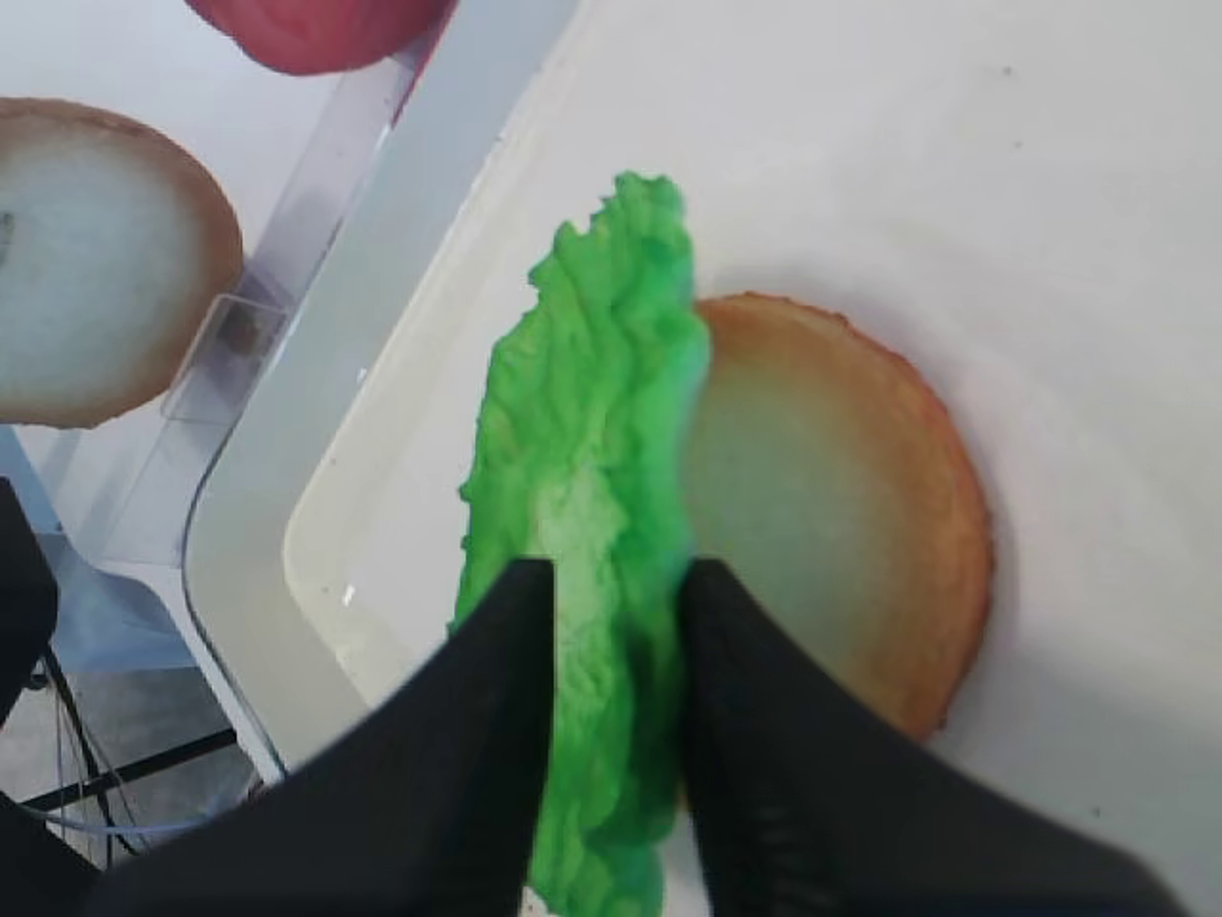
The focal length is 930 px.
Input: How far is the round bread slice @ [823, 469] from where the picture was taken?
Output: 6.4 inches
